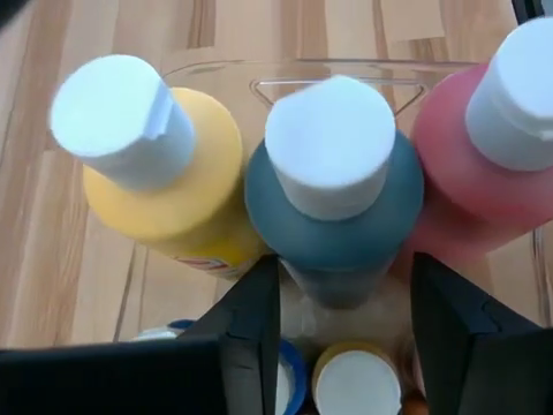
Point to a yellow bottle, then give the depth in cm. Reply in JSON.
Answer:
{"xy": [160, 173], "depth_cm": 9.8}

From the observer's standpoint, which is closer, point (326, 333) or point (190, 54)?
point (326, 333)

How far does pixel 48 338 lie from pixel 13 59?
240 millimetres

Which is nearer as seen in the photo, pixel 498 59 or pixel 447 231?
pixel 498 59

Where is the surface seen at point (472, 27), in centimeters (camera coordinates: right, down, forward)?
(15.0, -13.8, 27.3)

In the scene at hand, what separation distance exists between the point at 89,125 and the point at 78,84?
0.039ft

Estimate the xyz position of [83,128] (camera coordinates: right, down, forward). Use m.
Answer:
(-0.043, -0.018, 0.088)

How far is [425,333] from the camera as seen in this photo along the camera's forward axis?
0.088 meters

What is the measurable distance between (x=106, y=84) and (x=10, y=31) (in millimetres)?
345

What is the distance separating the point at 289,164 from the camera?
0.237 feet

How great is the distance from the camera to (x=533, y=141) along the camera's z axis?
7.4 cm

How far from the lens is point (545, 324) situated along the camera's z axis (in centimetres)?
20.2

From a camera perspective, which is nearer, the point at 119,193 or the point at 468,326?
the point at 468,326

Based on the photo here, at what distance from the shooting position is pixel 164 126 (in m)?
0.089

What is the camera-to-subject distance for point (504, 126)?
0.252 feet

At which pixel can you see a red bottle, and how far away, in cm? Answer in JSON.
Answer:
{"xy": [523, 150], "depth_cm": 7.9}

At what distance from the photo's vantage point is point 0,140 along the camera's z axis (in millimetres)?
309

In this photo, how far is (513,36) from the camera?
0.075m
